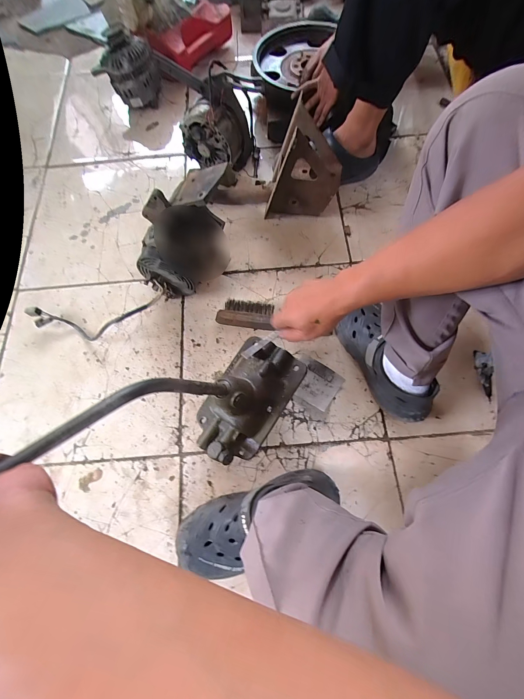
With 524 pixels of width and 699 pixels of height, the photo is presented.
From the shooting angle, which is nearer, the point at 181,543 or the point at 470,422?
the point at 181,543

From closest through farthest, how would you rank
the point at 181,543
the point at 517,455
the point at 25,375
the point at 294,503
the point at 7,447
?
the point at 517,455 → the point at 294,503 → the point at 181,543 → the point at 7,447 → the point at 25,375

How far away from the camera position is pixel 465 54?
0.64 metres

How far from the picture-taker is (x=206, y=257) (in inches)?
25.04

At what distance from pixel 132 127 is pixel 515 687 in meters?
1.18

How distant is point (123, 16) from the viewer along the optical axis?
0.83m

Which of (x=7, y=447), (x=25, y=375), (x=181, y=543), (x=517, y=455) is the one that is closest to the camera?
(x=517, y=455)

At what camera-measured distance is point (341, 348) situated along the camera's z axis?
623mm

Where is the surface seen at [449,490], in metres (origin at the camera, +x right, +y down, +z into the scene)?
(0.132, 0.099, 0.206)

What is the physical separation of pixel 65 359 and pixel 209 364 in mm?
319

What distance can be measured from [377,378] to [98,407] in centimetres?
46.4

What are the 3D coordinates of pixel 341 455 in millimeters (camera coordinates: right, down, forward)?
(153, 203, 564)

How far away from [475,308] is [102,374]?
66.1cm

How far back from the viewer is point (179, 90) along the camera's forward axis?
2.877 ft

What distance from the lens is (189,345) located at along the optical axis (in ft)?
2.11

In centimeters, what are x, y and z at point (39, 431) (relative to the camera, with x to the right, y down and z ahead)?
(-44.4, 16.4, 58.5)

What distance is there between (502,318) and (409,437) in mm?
337

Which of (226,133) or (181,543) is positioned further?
(226,133)

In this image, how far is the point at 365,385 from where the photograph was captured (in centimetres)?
60.1

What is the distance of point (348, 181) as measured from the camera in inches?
29.96

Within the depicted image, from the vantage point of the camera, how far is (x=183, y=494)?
548 mm

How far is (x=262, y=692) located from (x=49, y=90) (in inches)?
64.97

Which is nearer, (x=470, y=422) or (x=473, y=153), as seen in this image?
(x=473, y=153)
